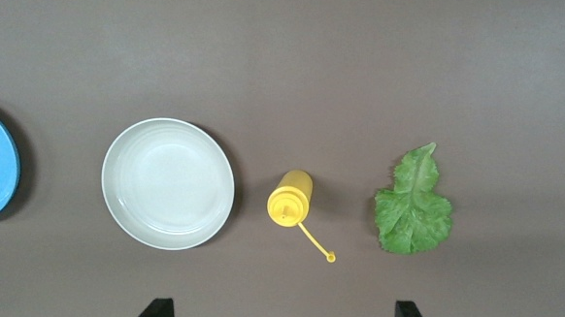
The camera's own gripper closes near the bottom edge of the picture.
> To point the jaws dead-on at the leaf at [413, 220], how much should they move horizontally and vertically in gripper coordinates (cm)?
It's 15.9 centimetres to the right and 5.3 centimetres down in the gripper's frame.
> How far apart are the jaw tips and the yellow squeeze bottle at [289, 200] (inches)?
10.0 inches.
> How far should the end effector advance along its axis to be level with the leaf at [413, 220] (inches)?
That'd be 14.8 inches.
